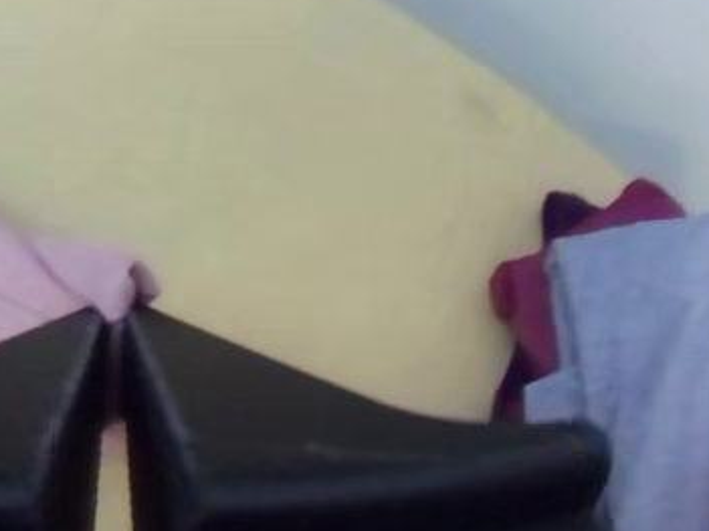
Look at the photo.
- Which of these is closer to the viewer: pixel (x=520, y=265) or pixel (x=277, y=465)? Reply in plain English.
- Pixel (x=277, y=465), I think.
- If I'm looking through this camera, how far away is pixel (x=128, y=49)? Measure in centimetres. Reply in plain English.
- About 39.8 centimetres from the camera.
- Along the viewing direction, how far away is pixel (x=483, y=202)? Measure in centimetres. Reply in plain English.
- Maybe 45.6 centimetres.
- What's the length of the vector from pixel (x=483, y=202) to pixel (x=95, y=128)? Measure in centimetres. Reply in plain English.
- They're about 25.1 centimetres apart.
